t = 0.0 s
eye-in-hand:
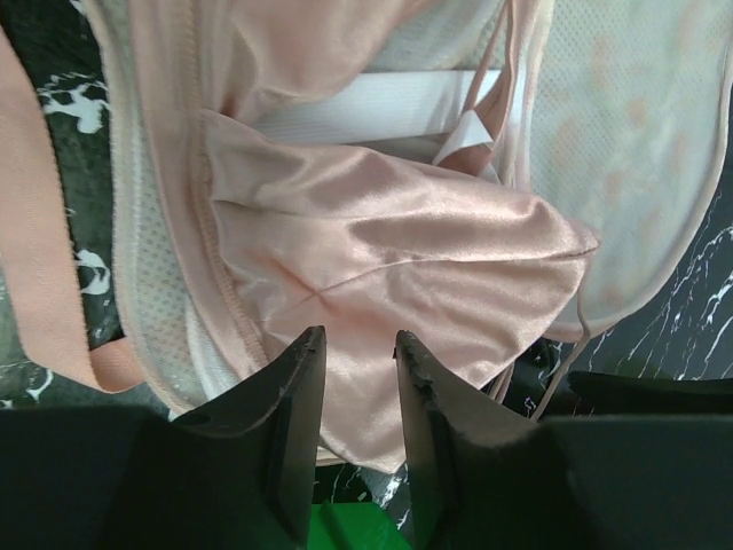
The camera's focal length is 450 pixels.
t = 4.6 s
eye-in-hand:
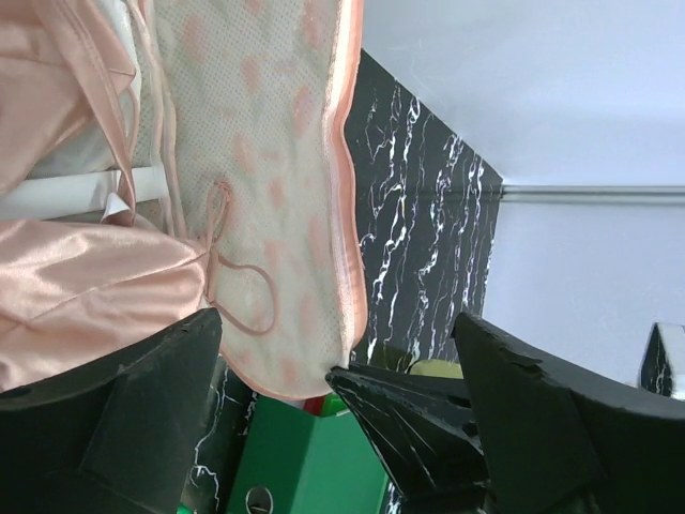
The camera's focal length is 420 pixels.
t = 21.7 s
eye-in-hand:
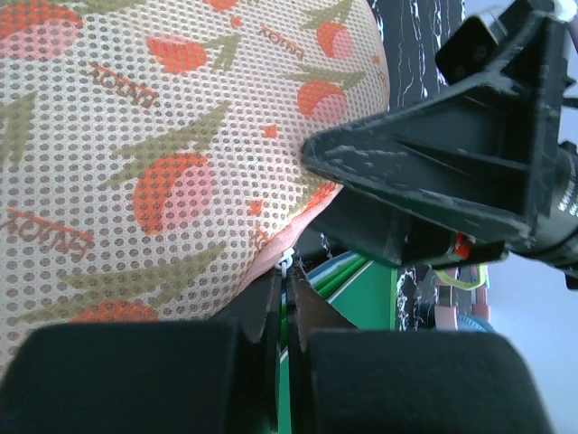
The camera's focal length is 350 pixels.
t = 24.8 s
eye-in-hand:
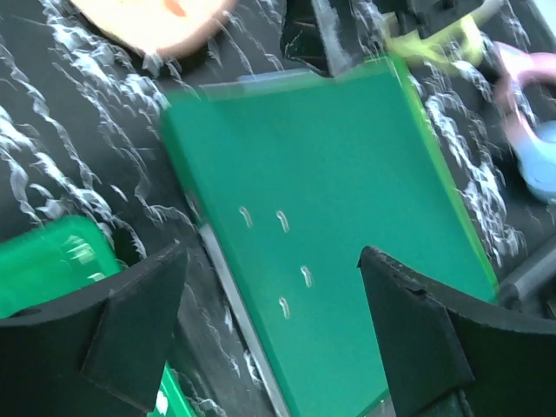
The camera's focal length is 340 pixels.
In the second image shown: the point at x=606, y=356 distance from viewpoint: 0.78 meters
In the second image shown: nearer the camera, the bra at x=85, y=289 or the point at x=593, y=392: the point at x=593, y=392
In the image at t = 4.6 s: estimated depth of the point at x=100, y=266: 0.24 meters
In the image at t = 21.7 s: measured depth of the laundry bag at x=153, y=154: 0.10 meters
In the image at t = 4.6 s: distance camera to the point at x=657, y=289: 0.75 meters
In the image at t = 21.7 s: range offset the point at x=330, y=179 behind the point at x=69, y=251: 0.04 meters
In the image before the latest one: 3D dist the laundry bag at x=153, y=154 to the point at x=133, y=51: 0.04 meters
